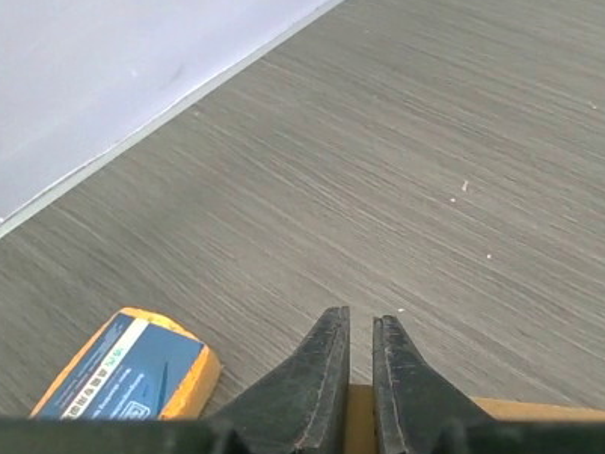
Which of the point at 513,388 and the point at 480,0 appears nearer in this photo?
the point at 513,388

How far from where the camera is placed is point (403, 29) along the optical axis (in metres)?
0.570

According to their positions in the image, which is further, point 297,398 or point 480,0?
point 480,0

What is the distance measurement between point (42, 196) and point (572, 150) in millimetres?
415

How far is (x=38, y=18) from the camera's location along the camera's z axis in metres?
0.479

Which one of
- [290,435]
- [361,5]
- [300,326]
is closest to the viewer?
[290,435]

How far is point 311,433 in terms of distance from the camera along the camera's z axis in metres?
0.076

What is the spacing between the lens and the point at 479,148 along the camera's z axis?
453 mm

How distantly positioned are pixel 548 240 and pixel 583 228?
0.091ft

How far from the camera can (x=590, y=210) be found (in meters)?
0.398

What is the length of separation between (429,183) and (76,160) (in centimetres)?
31.7

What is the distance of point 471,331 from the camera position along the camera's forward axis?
1.146 feet

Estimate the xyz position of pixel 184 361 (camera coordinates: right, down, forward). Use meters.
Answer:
(-0.063, 0.073, 0.325)

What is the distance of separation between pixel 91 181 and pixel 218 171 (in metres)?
0.099

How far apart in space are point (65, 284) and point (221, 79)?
27.4 centimetres

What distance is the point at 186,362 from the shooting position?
0.325 m

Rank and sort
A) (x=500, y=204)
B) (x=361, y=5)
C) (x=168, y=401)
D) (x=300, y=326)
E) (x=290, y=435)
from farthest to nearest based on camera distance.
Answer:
1. (x=361, y=5)
2. (x=500, y=204)
3. (x=300, y=326)
4. (x=168, y=401)
5. (x=290, y=435)

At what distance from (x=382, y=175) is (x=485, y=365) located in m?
0.170

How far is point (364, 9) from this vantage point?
1.973ft

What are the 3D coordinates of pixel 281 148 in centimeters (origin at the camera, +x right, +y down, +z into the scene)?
(-1.6, -6.2, 48.0)

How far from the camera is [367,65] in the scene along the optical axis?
53.8cm

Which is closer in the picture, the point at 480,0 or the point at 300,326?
the point at 300,326

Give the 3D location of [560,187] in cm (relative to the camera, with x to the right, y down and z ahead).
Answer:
(18.9, -2.9, 41.5)
